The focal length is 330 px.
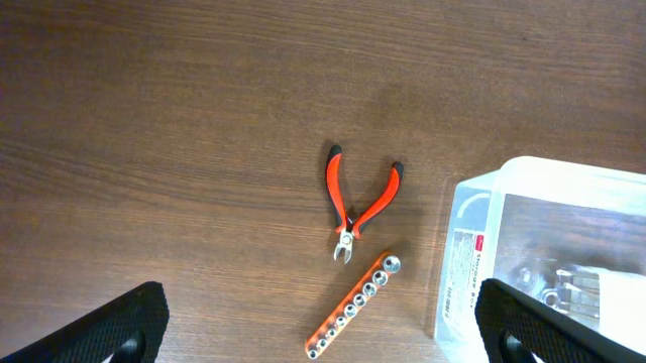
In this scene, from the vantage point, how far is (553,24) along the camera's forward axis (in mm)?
349

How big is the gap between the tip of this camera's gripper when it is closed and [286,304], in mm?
237

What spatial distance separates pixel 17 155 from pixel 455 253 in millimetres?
431

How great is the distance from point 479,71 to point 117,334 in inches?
14.65

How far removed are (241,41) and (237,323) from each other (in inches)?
10.96

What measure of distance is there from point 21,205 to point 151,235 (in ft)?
0.42

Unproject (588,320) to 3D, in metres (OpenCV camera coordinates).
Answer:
(0.254, 0.132, 0.311)

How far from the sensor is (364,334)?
0.32 m

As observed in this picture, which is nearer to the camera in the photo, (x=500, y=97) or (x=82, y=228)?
(x=82, y=228)

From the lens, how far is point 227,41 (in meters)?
0.33

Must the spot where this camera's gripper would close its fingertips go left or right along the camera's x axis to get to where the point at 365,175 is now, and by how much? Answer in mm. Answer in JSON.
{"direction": "right", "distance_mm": 43}

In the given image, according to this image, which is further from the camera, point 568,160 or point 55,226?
point 568,160

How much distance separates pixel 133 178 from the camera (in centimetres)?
31.7

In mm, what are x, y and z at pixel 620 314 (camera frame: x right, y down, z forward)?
(274, 122, 301)

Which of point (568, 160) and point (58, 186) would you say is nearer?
point (58, 186)

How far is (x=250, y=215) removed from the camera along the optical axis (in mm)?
319

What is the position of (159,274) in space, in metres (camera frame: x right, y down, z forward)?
(-0.157, 0.088, 0.311)

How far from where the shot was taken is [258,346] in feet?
1.02

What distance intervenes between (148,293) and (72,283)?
0.984 feet

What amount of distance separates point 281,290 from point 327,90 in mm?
203

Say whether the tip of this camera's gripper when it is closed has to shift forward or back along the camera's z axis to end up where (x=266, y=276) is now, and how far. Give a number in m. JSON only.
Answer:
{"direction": "forward", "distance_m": 0.220}

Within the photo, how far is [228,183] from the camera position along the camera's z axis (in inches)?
12.61

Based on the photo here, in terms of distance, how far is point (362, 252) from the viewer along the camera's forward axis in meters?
0.32

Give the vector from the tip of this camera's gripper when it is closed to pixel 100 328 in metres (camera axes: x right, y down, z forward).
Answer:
(-0.046, -0.003, -0.027)

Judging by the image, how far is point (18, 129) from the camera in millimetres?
316
